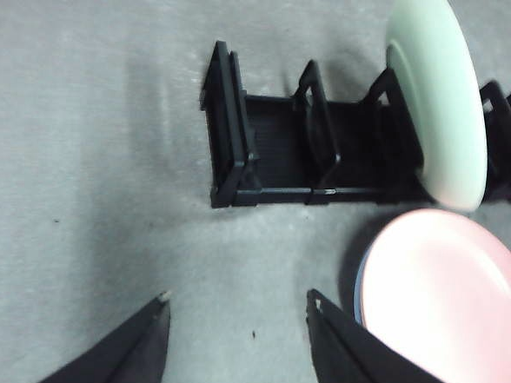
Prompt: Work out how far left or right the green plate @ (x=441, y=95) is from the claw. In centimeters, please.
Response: I'd say 13.7 cm to the right.

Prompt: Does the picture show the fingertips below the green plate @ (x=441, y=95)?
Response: Yes.

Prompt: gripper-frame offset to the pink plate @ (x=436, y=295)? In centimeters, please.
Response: Move the gripper 18.5 cm to the right, 13.7 cm down and 21.7 cm forward.

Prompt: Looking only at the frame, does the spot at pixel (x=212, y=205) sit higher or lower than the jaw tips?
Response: In the frame, the spot at pixel (x=212, y=205) appears higher than the jaw tips.

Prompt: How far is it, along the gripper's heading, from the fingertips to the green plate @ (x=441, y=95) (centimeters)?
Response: Around 17.5 cm to go.

